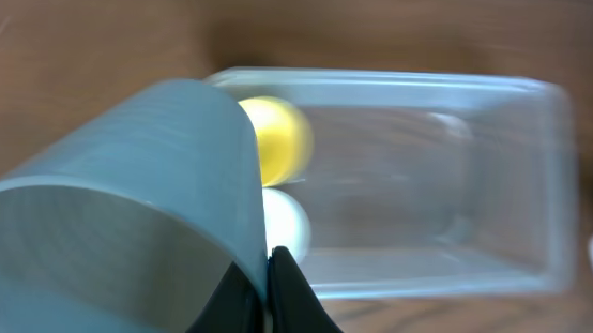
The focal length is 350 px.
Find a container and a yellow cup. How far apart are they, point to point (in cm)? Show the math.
Container: pixel (432, 190), depth ≈ 39.9 cm
Yellow cup: pixel (278, 120), depth ≈ 29.9 cm
Gap across the image ≈ 19.8 cm
Depth gap = 39.9 - 29.9 = 10.0 cm
Straight-line distance = sqrt(gap across the image^2 + depth gap^2) = sqrt(19.8^2 + 10.0^2) = 22.2 cm
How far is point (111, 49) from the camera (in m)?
0.373
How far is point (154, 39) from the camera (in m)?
0.378
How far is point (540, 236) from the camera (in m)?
0.408
